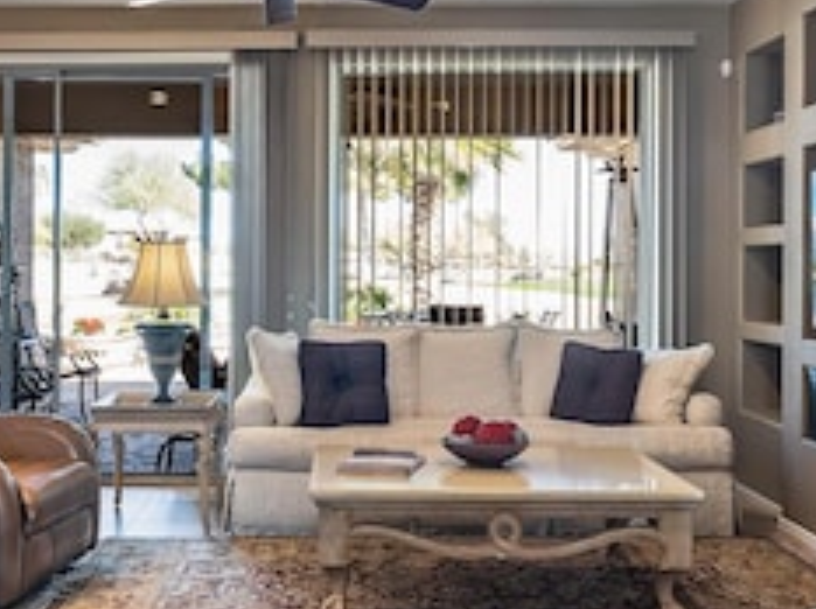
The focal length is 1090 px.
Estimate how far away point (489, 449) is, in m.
4.16
